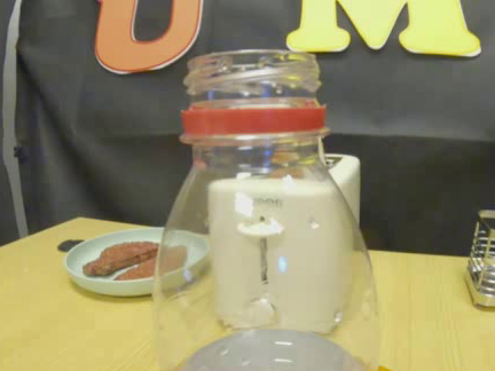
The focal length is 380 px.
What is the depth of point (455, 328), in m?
0.301
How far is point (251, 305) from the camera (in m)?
0.084
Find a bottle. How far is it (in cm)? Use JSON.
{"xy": [267, 334], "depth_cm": 8.4}
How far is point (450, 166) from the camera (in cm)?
54.7
